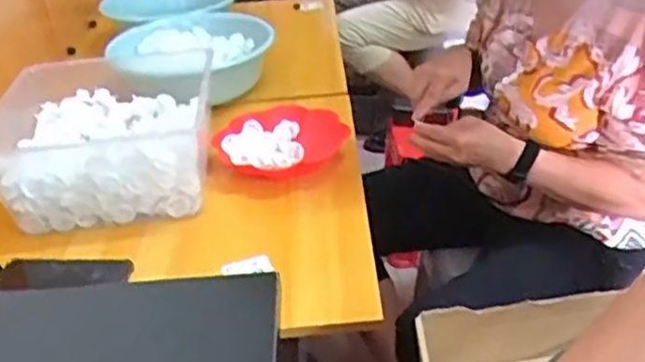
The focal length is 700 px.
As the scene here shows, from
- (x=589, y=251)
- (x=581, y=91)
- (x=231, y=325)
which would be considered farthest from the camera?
(x=589, y=251)

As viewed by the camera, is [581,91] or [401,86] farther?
[401,86]

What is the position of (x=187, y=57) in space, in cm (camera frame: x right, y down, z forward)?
(-22.4, -20.5, 117.0)

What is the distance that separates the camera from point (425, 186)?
116.8cm

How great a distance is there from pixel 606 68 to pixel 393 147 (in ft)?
2.70

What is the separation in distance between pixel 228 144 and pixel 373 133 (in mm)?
1137

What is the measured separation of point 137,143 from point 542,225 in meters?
0.60

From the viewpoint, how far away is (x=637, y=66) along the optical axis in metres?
0.85

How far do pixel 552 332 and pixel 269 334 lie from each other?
0.40 m

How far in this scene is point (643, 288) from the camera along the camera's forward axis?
26.1cm

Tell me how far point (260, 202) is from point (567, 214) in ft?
1.46

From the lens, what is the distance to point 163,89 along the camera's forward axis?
3.723 feet

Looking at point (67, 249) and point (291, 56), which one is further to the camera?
point (291, 56)

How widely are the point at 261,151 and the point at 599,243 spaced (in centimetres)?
51.9

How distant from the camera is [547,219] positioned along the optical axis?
1.03 m

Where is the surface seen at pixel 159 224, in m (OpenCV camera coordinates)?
(-0.220, 0.058, 0.951)

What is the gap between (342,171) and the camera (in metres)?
1.02

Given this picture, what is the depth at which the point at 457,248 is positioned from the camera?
1166mm

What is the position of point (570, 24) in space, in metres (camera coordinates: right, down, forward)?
(0.361, -0.227, 1.007)

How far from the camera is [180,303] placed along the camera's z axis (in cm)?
44.8

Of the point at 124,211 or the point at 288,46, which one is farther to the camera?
the point at 288,46

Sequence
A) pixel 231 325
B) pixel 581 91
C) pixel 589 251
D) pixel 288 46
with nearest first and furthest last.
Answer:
pixel 231 325, pixel 581 91, pixel 589 251, pixel 288 46

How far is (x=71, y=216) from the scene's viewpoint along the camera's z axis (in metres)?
0.96
